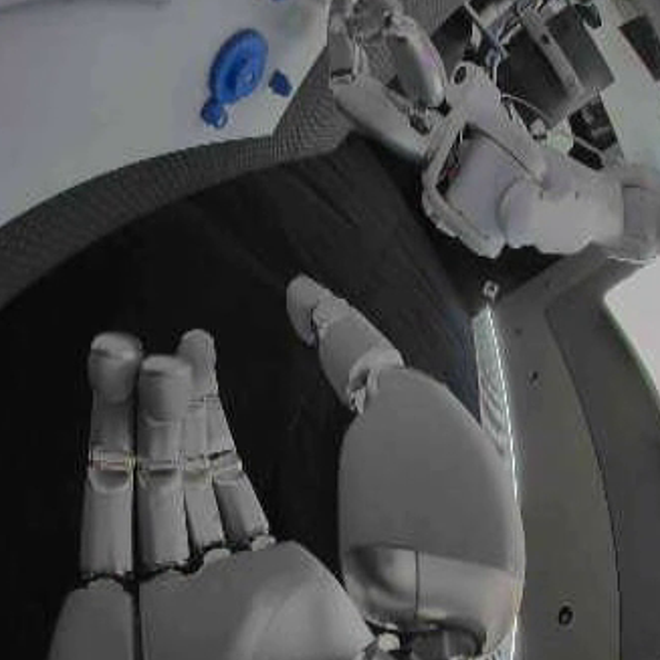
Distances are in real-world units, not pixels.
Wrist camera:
Operator: dist pixel 247,101 to pixel 277,122? Roughly is fine.
Robot: roughly 10 cm
Operator: Compare the depth of pixel 247,110 and pixel 239,97; which is closer to the camera?
Robot: pixel 239,97
Operator: Tell me the distance between the camera and pixel 51,251. Roughly is fine.
Robot: roughly 14 cm
Operator: distance between pixel 239,97 and pixel 103,156? Roughly is fine.
Robot: roughly 12 cm
Operator: What depth would a depth sensor at the camera report for pixel 247,101? Roughly is fine.
Robot: roughly 26 cm
Operator: How far does pixel 134,182 lie from the point of view of this shot? Roughly is fine.
Robot: roughly 20 cm
Operator: What is the distance between the camera and pixel 277,122? Roughly is fine.
Robot: roughly 35 cm
